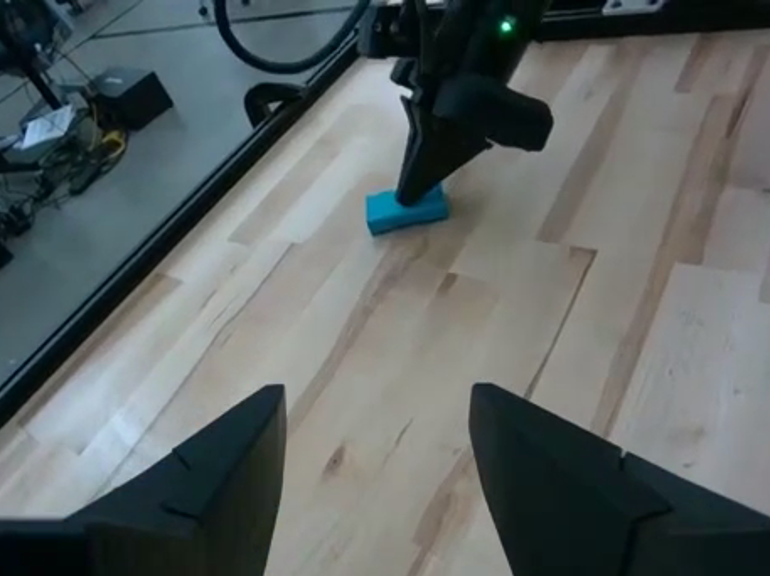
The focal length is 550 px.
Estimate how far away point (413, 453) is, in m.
0.300
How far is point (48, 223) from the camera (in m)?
2.783
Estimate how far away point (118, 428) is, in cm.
39.0
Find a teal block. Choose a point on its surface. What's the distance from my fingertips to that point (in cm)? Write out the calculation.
Where the fingertips would meet: pixel (382, 403), depth ≈ 11.0 cm
Teal block: pixel (405, 214), depth ≈ 42.1 cm
Forward = object depth - fingertip depth = 42.1 - 11.0 = 31.1 cm
Right of the fingertips ≈ 4.7 cm
Down from the fingertips ≈ -9.1 cm
Straight-line distance = √(forward² + right² + down²) = √(31.1² + 4.7² + (-9.1)²) = 32.7 cm
